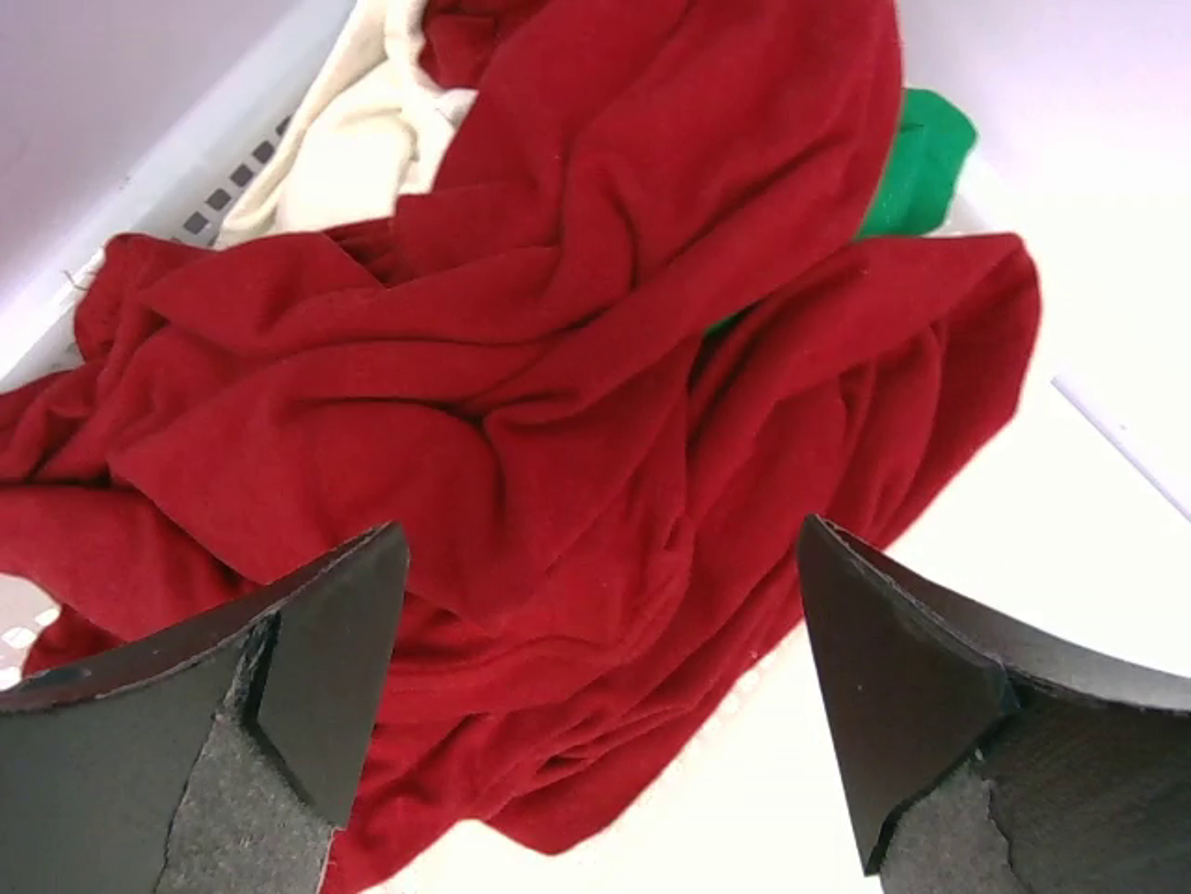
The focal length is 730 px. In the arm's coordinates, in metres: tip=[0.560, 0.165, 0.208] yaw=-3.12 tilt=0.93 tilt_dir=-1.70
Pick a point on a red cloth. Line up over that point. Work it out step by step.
Red cloth: at (481, 367)
Spot straight below the gripper: (571, 528)
Offset right in the picture ≈ -0.022 m
Offset up in the picture ≈ 0.041 m
Picture right, in the arm's axes = (cos(yaw), sin(yaw)) = (cos(-3.12), sin(-3.12)) = (-1.000, -0.022)
Picture up, in the arm's axes = (-sin(yaw), cos(yaw)) = (0.022, -1.000)
Move = offset right × picture right + offset up × picture up = -0.022 × (-1.000, -0.022) + 0.041 × (0.022, -1.000) = (0.023, -0.041) m
New position = tip + move = (0.560, 0.165) + (0.023, -0.041) = (0.583, 0.124) m
Distance to move = √(0.023² + (-0.041)²) = 0.047 m
Lined up before moving (within 0.02 m)? 0.047 ≥ 0.02, so no
